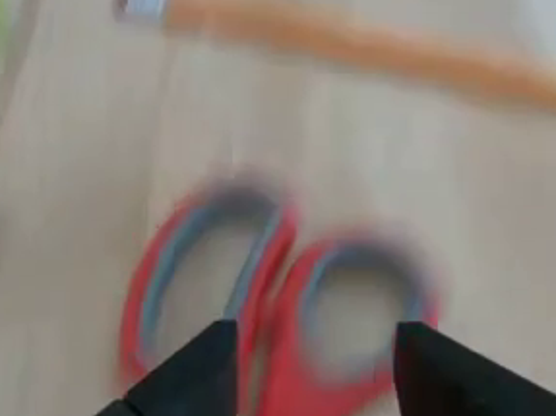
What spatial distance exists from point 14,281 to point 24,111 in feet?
0.204

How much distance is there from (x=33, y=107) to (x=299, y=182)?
3.39 inches

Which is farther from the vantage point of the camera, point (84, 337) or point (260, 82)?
point (260, 82)

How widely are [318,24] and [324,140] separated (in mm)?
55

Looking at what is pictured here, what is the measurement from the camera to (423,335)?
0.318ft

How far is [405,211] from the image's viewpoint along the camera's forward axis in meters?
0.184

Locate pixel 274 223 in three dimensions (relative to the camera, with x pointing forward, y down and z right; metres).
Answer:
(0.174, 0.004, -0.001)

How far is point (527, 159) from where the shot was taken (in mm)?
203

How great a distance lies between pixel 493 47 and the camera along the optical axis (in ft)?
0.780

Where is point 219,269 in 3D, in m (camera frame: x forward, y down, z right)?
(0.164, 0.016, -0.015)

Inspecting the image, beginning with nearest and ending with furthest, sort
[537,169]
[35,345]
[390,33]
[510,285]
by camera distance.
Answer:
1. [35,345]
2. [510,285]
3. [537,169]
4. [390,33]

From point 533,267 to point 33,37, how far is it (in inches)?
6.94

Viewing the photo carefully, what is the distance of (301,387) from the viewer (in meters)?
0.146

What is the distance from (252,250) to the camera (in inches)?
6.65

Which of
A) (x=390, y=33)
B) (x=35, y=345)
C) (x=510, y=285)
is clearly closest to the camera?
(x=35, y=345)

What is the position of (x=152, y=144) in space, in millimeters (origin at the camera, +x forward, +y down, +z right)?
(190, -19, -38)

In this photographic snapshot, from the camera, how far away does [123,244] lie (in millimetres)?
166

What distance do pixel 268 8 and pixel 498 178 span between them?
0.104 metres

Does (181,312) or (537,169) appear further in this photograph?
(537,169)

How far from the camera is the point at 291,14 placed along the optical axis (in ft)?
0.771

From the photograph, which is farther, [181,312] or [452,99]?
[452,99]

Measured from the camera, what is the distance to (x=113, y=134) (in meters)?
0.191
